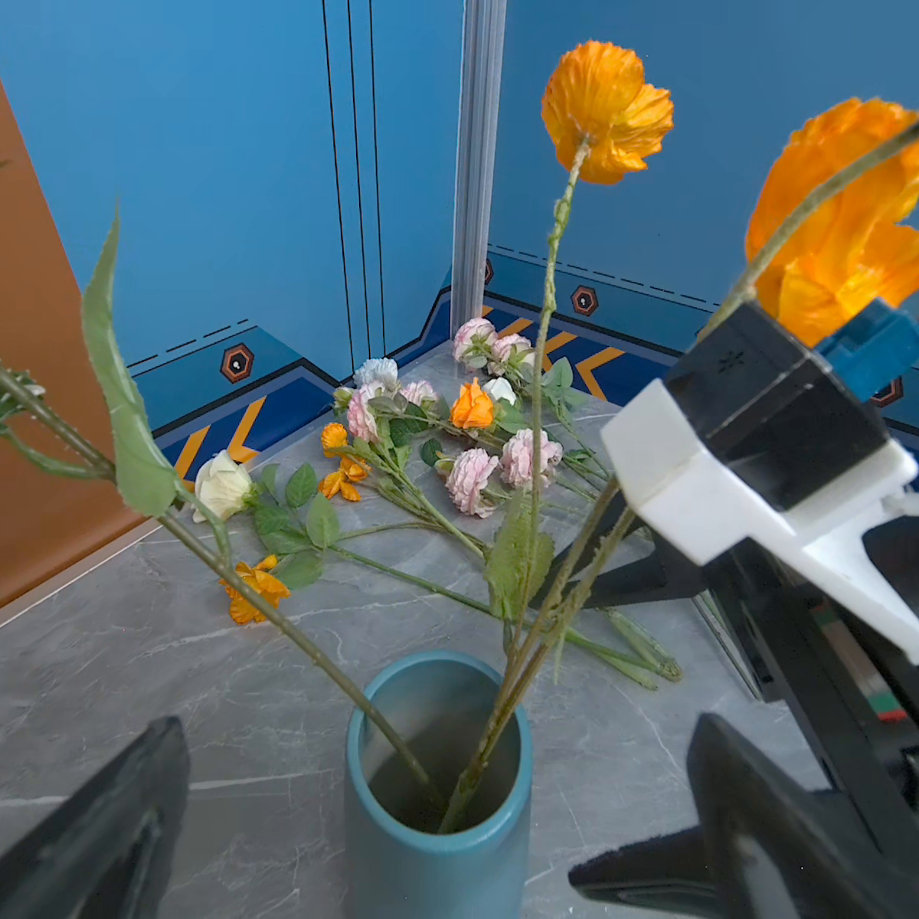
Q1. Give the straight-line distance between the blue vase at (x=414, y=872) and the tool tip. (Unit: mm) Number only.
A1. 119

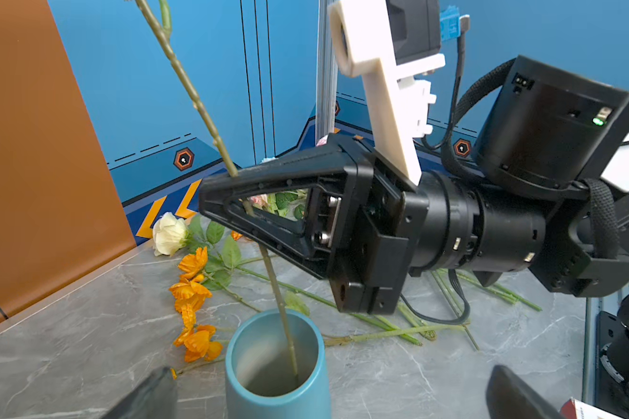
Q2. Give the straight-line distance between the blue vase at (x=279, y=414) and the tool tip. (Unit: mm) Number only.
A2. 141

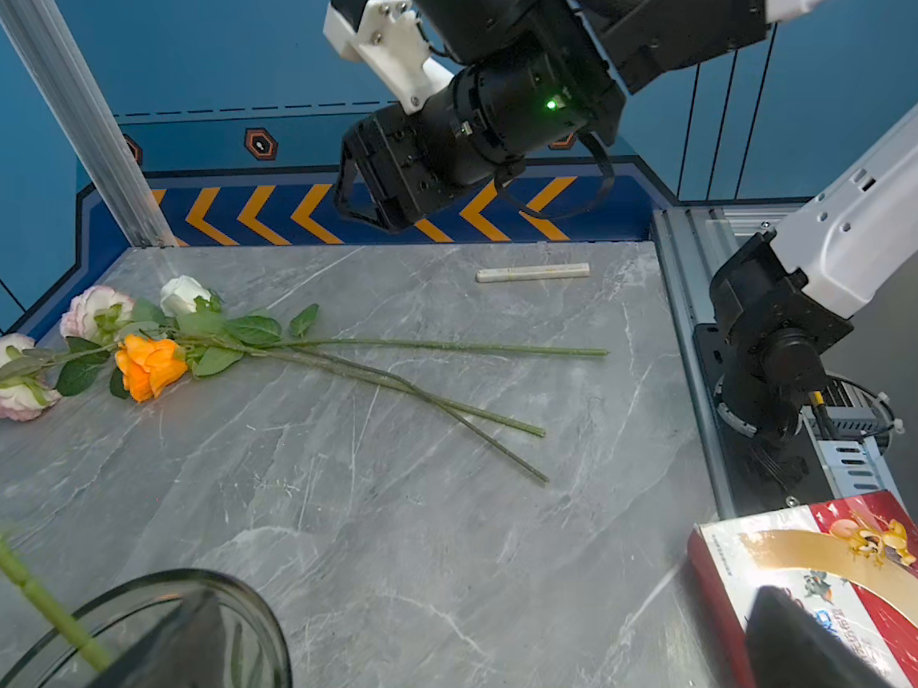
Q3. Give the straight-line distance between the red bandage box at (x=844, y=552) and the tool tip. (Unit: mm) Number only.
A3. 346

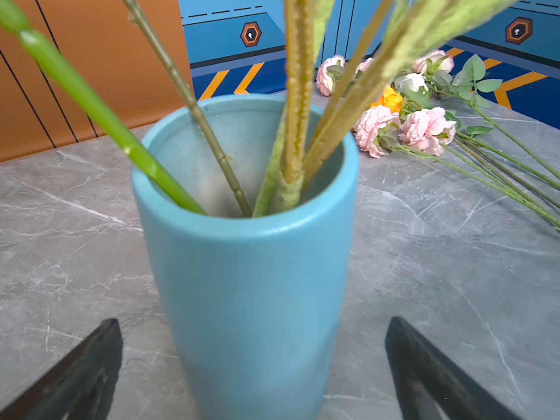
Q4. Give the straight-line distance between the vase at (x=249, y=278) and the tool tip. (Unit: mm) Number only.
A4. 39

